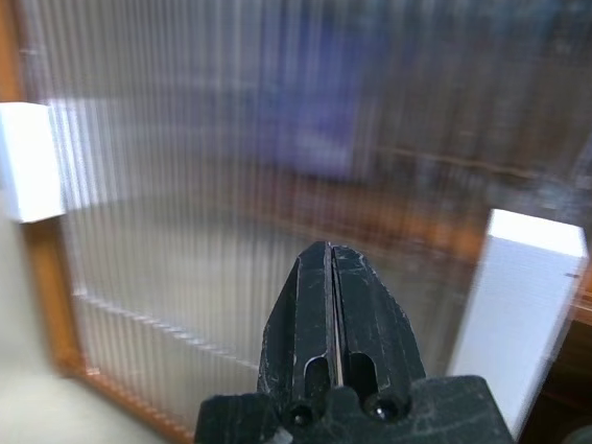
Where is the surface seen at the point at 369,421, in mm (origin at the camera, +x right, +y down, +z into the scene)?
(11, 30, 61)

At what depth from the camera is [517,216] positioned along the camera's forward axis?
13.5 centimetres

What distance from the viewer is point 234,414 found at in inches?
2.45

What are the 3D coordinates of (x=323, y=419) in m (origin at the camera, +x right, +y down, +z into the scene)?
(0.004, 0.030, 0.061)

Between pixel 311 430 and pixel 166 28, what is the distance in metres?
0.190

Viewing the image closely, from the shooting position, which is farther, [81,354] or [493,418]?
[81,354]

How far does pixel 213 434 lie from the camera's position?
0.060 metres

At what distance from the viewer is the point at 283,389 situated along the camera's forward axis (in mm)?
68

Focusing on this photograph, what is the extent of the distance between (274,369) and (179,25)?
0.564 ft

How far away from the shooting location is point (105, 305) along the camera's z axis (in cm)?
27.1

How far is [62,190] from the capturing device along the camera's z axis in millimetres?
248

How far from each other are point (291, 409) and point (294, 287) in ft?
0.100

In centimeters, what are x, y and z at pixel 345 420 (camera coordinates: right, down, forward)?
(0.7, 3.0, 6.1)

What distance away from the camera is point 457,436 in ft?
0.183

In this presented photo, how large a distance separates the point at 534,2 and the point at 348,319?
11.4cm

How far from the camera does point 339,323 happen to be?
79mm

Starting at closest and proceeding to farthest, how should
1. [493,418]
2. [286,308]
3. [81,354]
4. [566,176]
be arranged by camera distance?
[493,418]
[286,308]
[566,176]
[81,354]

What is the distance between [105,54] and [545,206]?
21.0 cm

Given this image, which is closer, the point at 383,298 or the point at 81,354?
the point at 383,298

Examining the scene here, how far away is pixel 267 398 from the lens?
6.4 centimetres

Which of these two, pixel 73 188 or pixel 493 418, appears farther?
pixel 73 188

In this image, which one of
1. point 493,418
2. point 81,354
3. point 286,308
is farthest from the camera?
point 81,354
